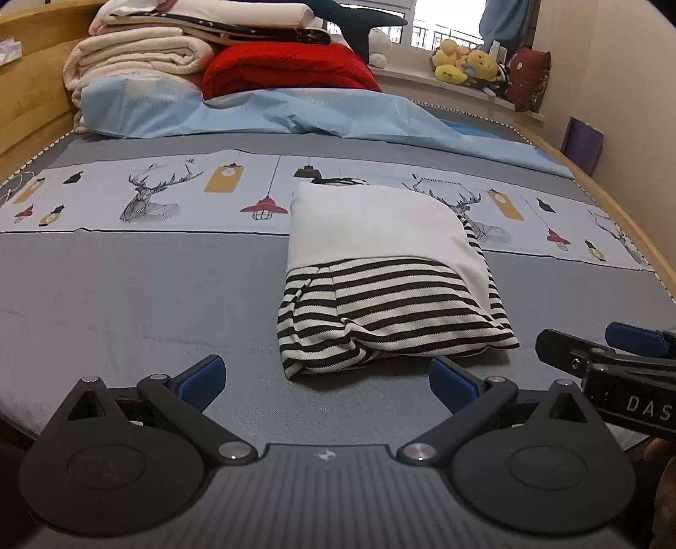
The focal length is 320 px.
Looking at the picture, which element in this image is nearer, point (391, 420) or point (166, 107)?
point (391, 420)

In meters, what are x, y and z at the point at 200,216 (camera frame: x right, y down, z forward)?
(-0.214, -0.110, 0.479)

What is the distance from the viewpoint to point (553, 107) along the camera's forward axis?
108.8 centimetres

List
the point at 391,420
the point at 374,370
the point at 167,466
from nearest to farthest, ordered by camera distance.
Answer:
the point at 167,466 → the point at 391,420 → the point at 374,370

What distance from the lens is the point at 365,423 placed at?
0.267 m

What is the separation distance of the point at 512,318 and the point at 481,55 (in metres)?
1.471

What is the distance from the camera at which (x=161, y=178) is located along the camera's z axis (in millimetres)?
567

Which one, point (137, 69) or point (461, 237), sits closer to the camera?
point (461, 237)

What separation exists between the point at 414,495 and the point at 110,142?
3.635 feet

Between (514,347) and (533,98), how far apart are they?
4.998ft

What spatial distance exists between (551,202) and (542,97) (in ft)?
3.184

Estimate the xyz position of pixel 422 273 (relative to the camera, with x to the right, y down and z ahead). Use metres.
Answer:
(0.096, -0.010, 0.314)

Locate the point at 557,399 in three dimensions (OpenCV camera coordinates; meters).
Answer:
(0.068, 0.035, 0.071)

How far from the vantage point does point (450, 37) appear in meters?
1.572

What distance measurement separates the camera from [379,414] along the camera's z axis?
0.274 m

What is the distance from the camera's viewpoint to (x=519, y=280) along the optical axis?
0.436m

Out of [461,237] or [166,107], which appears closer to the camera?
[461,237]

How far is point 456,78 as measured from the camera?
1159 millimetres

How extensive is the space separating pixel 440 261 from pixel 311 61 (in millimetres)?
758

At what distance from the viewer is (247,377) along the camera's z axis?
11.49 inches

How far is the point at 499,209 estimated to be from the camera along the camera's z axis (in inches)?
23.50

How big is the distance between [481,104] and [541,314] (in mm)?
1314

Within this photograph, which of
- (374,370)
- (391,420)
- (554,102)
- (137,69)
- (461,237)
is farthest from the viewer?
(554,102)
